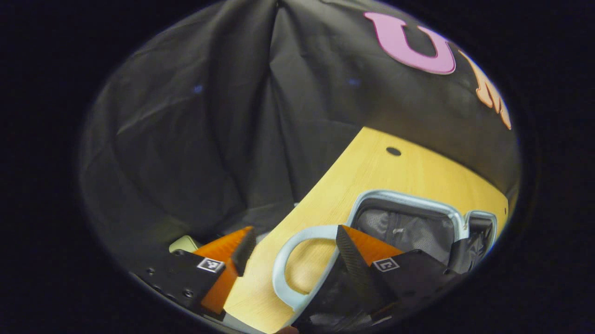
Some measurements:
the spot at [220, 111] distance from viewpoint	39.6 centimetres
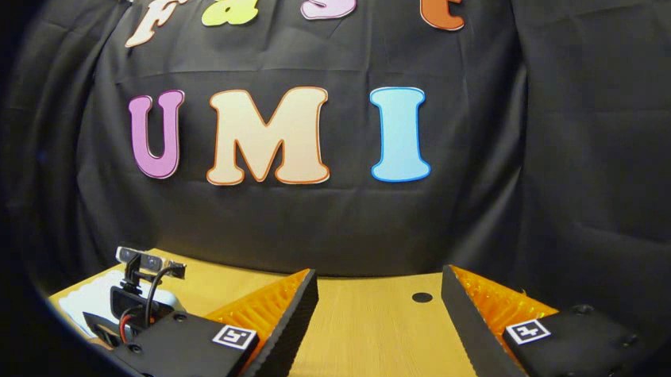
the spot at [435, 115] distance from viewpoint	71.7 centimetres
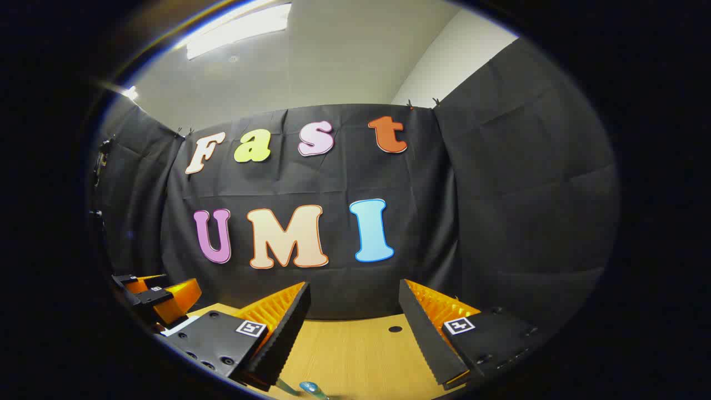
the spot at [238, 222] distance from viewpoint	73.5 centimetres
